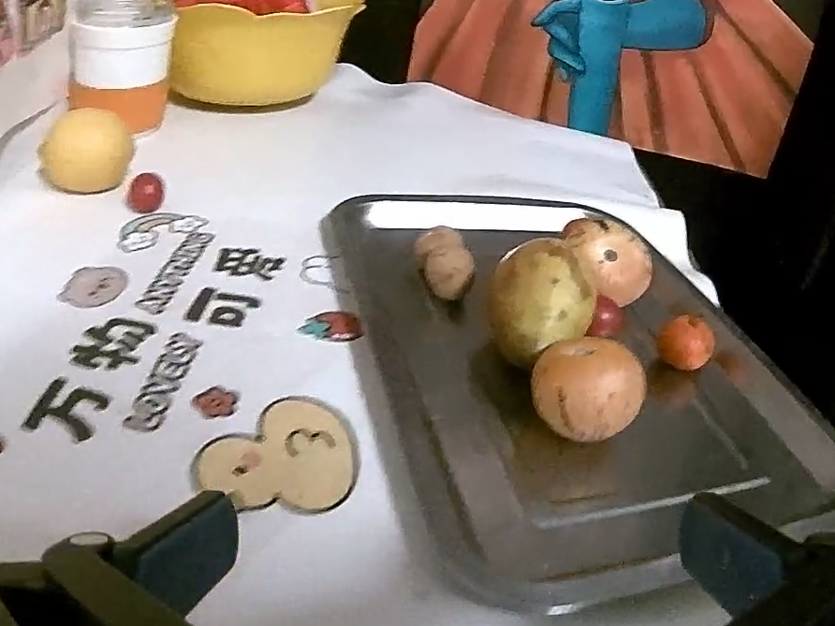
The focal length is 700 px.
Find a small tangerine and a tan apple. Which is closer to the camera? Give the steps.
Small tangerine: at (684, 342), depth ≈ 34.2 cm
Tan apple: at (589, 388), depth ≈ 27.2 cm
Depths: 27.2 < 34.2
Closer: tan apple
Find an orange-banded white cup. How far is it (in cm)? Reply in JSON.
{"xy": [121, 61], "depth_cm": 44.5}
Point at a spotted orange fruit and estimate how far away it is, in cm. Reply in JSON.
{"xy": [612, 262], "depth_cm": 37.2}
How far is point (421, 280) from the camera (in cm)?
38.6
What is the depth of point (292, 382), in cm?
29.4
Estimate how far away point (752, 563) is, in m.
0.109
